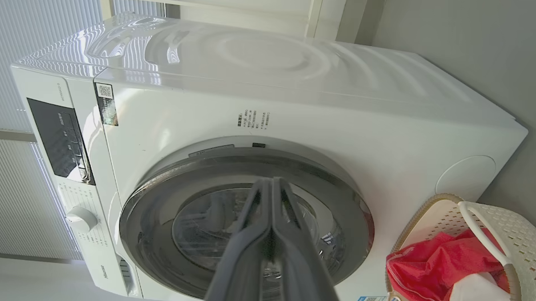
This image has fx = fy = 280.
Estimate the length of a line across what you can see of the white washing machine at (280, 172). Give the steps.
Physical size ≈ 77.8 cm
Endpoints: (39, 144), (478, 196)
Size in pixels = √((478 - 39)² + (196 - 144)²) = 442 px
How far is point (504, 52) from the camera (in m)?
0.531
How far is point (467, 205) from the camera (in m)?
0.430
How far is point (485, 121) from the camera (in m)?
0.445
